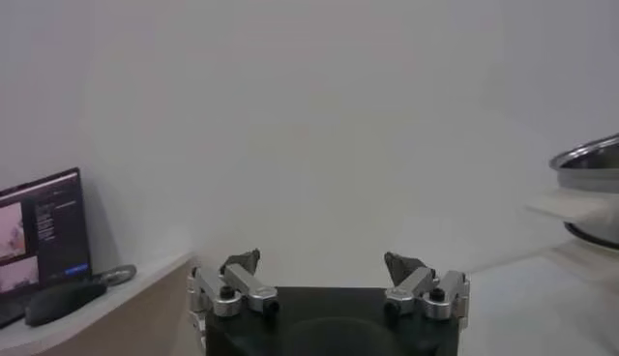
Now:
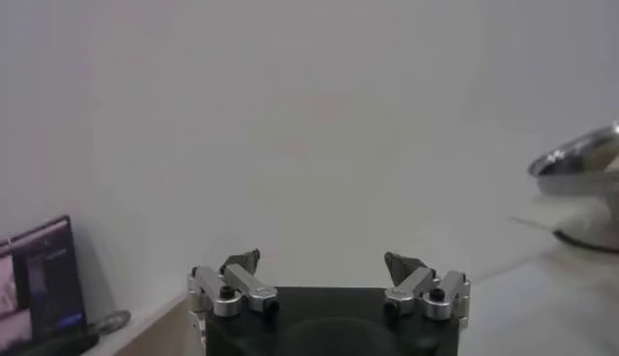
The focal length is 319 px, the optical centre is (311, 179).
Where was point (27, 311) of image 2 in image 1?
[34, 257]
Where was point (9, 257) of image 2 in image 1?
[17, 204]
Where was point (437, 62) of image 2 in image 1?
[465, 47]
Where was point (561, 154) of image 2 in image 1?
[585, 151]
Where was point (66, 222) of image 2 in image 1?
[76, 174]
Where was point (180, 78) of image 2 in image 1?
[200, 39]
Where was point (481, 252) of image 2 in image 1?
[484, 242]
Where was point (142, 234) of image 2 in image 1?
[150, 193]
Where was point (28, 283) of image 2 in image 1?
[36, 231]
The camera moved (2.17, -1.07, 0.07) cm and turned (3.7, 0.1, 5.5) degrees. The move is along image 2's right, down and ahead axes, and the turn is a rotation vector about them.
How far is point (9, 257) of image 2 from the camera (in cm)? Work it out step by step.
Match in image 1: (17, 204)
Lens distortion: small
With the camera's turn undone = (17, 204) rotated by (-3.7, -0.1, -5.5) degrees = (18, 253)
Disparity in x = 18 - 9 = 9 px, too small to triangulate
Depth ≈ 73.3 cm
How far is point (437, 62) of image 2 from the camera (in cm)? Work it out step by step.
Match in image 1: (465, 47)
Lens distortion: small
With the camera's turn undone = (465, 47) rotated by (-3.7, -0.1, -5.5) degrees = (448, 57)
Disparity in x = 448 - 437 = 11 px
Pixels from centre = 448 - 311 = 137 px
Depth = (focal length * move right - pixels from centre * move ahead) / disparity = (319 * 2.17 - 137 * 0.07) / 11 = (692.23 - 9.59) / 11 = 682.64 / 11 = 62.1 cm
